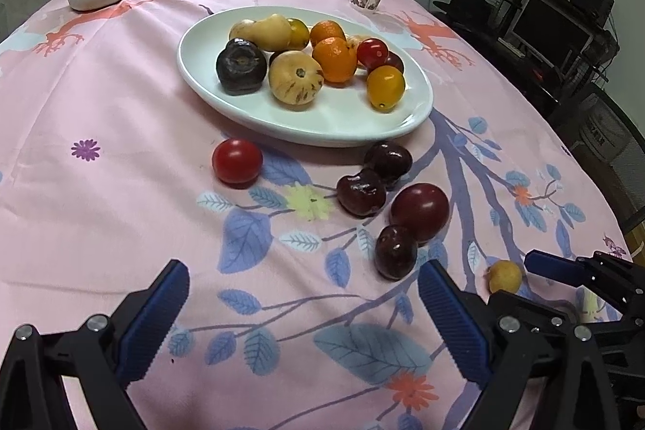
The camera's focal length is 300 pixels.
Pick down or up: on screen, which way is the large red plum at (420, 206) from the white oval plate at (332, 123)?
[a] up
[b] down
b

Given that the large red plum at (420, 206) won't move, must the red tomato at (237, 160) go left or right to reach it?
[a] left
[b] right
b

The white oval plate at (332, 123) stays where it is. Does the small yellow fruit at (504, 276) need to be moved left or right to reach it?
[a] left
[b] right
a

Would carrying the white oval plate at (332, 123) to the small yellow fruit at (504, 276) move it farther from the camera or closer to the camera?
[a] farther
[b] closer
b

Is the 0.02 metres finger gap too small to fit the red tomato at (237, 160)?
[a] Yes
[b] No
a

